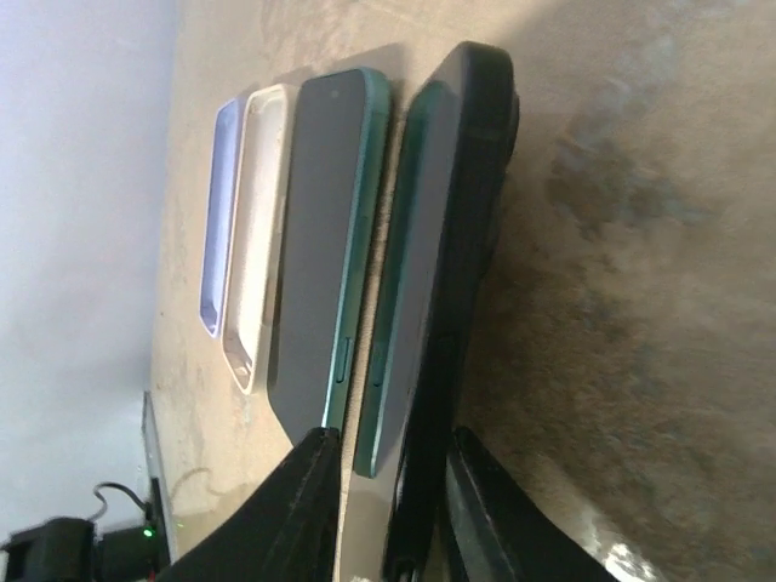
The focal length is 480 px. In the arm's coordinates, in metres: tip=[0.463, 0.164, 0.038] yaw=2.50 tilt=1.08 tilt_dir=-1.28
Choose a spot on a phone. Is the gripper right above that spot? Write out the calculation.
Phone: at (343, 108)
Going straight down, the gripper lands at: (489, 438)
Gap right in the image ≈ -0.052 m
Gap up in the image ≈ 0.098 m
Image right, in the arm's axes = (cos(yaw), sin(yaw)) = (cos(2.50), sin(2.50)) = (-0.801, 0.598)
Image up, in the arm's axes = (-sin(yaw), cos(yaw)) = (-0.598, -0.801)
Move = gap right × image right + gap up × image up = -0.052 × (-0.801, 0.598) + 0.098 × (-0.598, -0.801) = (-0.017, -0.110) m
Target = tip + move = (0.463, 0.164) + (-0.017, -0.110) = (0.446, 0.054) m
Distance to move = √((-0.017)² + (-0.110)²) = 0.111 m
Lined up (within 0.02 m)? 0.111 ≥ 0.02, so no
